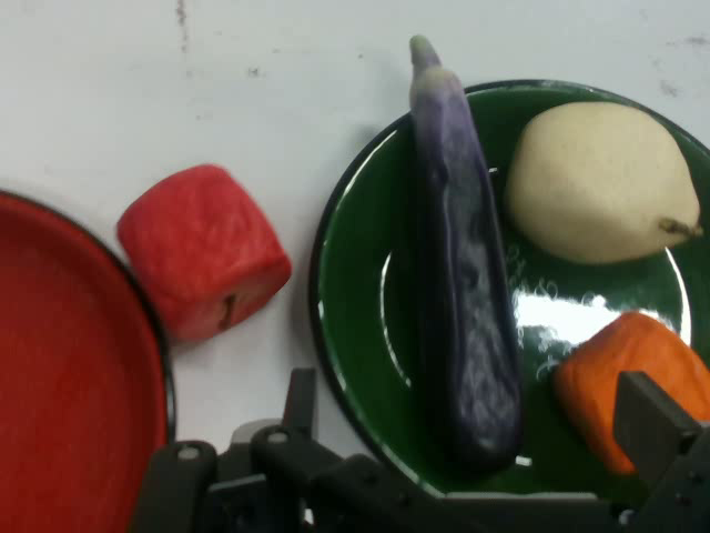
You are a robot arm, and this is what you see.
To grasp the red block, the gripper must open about 60 millimeters.
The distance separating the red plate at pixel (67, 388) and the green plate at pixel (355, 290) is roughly 140 millimeters.
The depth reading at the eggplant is 285 millimeters.
